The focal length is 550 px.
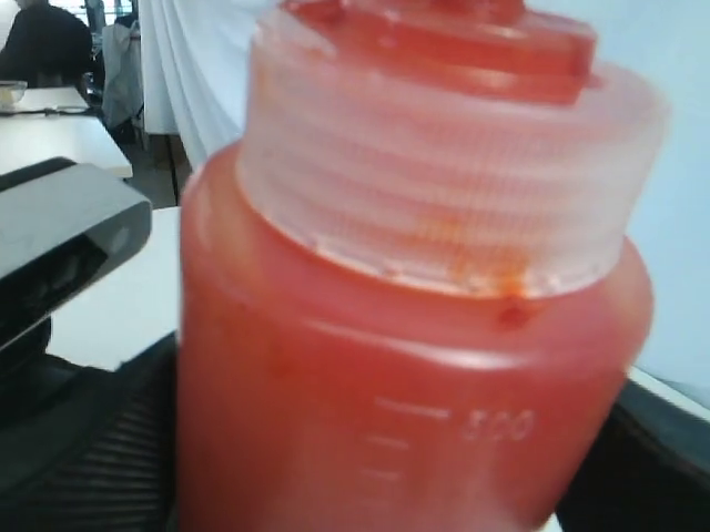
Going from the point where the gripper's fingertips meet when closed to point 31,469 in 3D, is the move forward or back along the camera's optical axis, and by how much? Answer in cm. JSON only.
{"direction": "back", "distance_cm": 5.7}

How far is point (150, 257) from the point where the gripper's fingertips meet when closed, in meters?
0.539

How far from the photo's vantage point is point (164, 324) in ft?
1.597

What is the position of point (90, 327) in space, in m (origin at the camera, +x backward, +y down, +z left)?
(-0.478, 0.073, 0.229)

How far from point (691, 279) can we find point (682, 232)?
1.44 inches

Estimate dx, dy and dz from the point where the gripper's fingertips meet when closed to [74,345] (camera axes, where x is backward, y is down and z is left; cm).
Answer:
(-33.3, 5.0, 23.2)

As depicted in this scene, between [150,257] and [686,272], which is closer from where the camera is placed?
[686,272]

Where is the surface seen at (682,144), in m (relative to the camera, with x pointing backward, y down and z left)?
(-0.383, -0.069, -0.228)

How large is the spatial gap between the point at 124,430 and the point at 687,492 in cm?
6.9

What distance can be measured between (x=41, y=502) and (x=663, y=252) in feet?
1.484

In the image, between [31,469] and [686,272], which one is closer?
[31,469]

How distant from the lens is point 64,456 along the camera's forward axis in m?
0.066

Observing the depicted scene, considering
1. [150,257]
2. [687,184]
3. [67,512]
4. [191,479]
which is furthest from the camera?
[150,257]

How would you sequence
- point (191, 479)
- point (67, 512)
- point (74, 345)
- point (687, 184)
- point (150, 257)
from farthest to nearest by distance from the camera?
point (150, 257), point (74, 345), point (687, 184), point (191, 479), point (67, 512)

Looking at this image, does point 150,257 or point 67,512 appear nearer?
point 67,512

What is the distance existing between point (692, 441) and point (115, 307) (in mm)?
515

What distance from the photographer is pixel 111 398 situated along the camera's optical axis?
7.9 centimetres

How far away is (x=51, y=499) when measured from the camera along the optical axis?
0.184ft

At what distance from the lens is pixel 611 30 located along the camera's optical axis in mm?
403

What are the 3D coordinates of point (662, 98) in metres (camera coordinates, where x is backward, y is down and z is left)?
(-0.385, -0.102, -0.215)

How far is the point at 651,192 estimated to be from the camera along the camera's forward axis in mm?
414

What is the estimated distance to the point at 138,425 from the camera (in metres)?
0.077

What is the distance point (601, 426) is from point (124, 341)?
1.475 feet

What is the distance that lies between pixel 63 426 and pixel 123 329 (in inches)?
17.33

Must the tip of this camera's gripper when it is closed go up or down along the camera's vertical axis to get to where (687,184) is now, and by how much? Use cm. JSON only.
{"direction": "up", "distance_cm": 7.5}

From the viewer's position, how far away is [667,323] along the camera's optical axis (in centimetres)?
43.6

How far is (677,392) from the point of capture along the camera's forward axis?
429 mm
